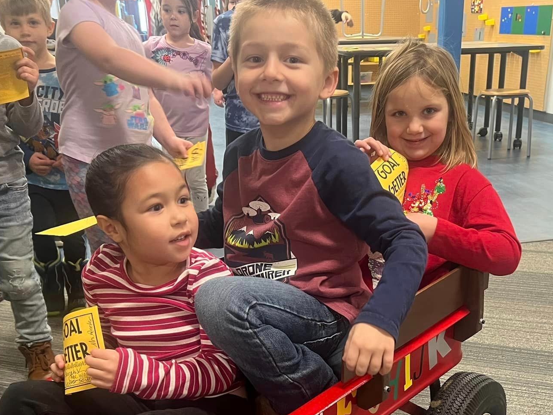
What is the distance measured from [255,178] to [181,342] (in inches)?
14.4

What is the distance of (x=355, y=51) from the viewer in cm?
407

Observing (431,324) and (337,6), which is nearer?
(431,324)

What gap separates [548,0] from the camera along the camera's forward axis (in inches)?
239

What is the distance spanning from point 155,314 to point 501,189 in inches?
131

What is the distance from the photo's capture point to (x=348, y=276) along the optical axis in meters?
1.11

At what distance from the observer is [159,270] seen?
1.08 m

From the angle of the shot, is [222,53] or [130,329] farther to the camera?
[222,53]

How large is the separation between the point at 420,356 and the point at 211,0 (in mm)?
1256

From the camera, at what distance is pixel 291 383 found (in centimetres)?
96

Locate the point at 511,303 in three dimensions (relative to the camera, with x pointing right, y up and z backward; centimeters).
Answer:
(100, -41, -231)

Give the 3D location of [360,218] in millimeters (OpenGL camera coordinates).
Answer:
(155, -20, -1018)

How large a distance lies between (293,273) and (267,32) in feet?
1.54

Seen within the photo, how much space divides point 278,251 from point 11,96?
879mm

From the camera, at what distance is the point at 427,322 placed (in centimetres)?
112

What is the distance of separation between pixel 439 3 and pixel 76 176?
1638mm

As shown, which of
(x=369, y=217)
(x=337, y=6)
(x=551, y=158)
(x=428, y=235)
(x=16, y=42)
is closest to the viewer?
(x=369, y=217)

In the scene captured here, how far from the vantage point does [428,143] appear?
4.77ft

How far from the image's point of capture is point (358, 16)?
10.5 feet

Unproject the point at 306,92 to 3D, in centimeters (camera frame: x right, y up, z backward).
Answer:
(6, 22, -109)

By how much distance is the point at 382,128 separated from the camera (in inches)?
61.4

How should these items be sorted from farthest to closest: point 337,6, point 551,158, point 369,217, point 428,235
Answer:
point 551,158
point 337,6
point 428,235
point 369,217

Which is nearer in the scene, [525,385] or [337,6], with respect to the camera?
[525,385]
